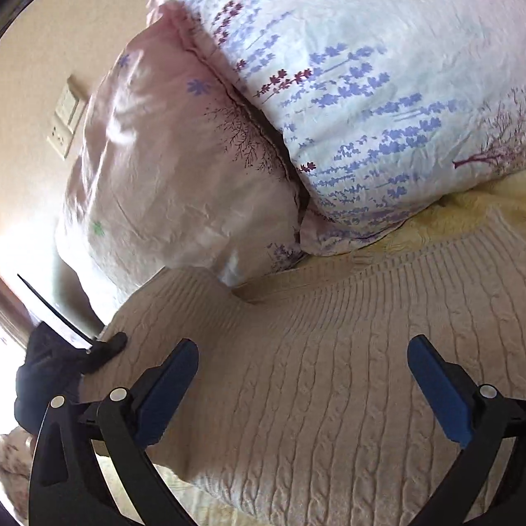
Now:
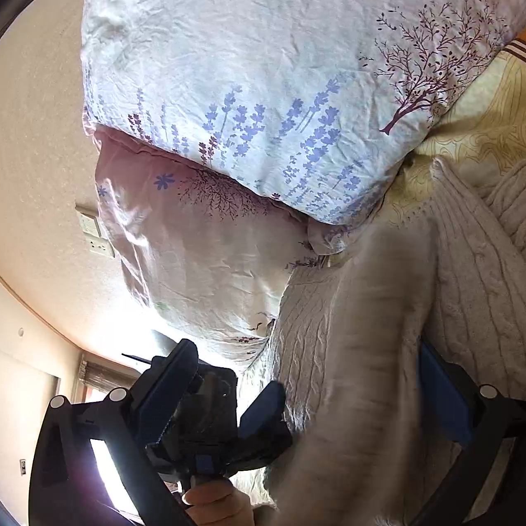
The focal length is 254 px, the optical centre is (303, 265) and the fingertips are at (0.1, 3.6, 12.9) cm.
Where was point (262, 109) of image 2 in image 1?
[385, 80]
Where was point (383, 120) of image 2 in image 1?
[461, 154]
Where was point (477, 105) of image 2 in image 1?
[521, 185]
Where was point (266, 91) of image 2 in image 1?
[404, 70]
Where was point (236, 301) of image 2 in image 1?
[190, 261]
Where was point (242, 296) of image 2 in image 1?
[201, 257]
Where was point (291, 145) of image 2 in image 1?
[374, 126]
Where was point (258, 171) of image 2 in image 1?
[320, 130]
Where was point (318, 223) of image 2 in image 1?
[318, 218]
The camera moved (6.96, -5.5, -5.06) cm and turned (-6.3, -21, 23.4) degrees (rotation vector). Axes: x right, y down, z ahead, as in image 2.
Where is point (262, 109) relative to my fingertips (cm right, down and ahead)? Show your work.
In image 1: (385, 80)
Lens distortion: too large to triangulate
Estimated depth ≈ 15.3 cm
Right of the camera ≈ -2.9 cm
Down from the camera ≈ -11.0 cm
Offset = (right, down, depth) - fingertips = (-2.9, -11.0, 15.3) - (0.1, 3.6, 12.9) = (-3.0, -14.6, 2.4) cm
Between the fingers? no
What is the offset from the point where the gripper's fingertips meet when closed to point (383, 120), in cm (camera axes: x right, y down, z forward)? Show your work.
In image 1: (461, 154)
Lens distortion: too large to triangulate
Estimated depth ≈ 15.2 cm
Right of the camera ≈ 5.6 cm
Down from the camera ≈ -10.3 cm
Offset = (right, down, depth) - fingertips = (5.6, -10.3, 15.2) - (0.1, 3.6, 12.9) = (5.5, -13.9, 2.3) cm
Between the fingers? no
